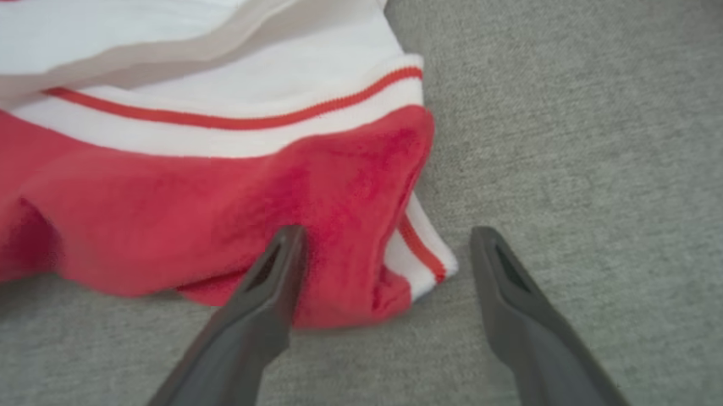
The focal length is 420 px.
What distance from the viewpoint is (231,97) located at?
122 mm

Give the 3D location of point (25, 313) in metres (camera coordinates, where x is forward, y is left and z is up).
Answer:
(0.121, 0.098, -0.032)

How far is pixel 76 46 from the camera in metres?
0.118

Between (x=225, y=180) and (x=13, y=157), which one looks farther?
(x=13, y=157)

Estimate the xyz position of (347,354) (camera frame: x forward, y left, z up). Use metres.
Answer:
(0.095, 0.003, -0.035)

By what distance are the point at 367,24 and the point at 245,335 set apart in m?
0.092

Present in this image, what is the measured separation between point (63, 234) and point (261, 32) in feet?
0.250

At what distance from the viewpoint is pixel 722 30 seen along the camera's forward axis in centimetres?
10.8

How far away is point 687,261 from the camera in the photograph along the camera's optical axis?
87mm

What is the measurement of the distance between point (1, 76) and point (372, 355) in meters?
0.129

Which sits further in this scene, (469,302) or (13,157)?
(13,157)

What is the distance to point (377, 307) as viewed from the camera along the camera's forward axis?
0.299 feet

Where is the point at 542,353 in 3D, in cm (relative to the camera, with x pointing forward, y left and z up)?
(7.0, -3.1, -2.6)

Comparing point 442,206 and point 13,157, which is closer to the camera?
point 442,206

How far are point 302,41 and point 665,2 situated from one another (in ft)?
0.346

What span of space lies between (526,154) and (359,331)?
6.0 cm

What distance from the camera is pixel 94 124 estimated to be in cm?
12.8

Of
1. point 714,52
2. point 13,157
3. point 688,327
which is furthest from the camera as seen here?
point 13,157

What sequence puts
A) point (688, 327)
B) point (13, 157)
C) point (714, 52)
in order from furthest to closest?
point (13, 157)
point (714, 52)
point (688, 327)

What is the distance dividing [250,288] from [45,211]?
6.3cm

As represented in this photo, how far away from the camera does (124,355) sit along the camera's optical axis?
0.355ft

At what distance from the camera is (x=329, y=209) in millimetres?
105

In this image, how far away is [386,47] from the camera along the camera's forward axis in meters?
0.118
